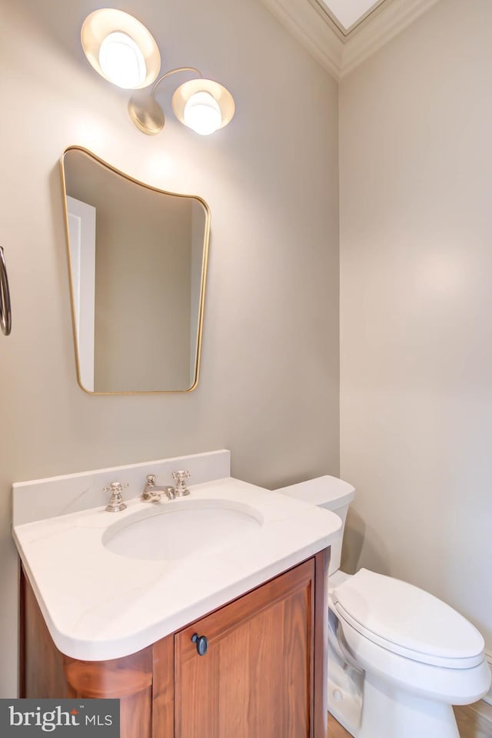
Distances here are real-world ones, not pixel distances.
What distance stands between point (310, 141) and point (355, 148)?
0.27 metres

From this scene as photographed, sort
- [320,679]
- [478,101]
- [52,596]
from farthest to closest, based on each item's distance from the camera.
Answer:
[478,101]
[320,679]
[52,596]

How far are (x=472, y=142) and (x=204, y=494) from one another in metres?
1.68

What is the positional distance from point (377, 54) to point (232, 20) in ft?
2.60

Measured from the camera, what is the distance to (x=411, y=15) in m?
1.54

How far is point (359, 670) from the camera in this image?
1.27 meters

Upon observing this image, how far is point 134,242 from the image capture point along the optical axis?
1102 millimetres

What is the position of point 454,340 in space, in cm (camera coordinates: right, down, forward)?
(86, -12, 142)

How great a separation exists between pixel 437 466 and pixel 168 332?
124 cm

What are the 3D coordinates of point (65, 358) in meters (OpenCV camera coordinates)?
(-0.50, -0.03, 0.96)

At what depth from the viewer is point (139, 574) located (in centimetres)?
63

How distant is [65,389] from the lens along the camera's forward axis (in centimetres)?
96

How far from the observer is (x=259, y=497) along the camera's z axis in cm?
105

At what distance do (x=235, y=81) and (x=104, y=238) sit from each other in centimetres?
88

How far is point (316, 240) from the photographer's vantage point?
5.59 feet

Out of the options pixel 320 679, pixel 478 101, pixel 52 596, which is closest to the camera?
pixel 52 596

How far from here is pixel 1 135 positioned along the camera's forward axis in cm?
86

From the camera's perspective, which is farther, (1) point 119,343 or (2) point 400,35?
(2) point 400,35

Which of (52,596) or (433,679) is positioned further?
(433,679)

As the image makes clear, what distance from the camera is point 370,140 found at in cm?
171

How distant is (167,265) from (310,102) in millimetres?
1208

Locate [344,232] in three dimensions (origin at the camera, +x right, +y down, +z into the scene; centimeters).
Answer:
(52, -73, 183)
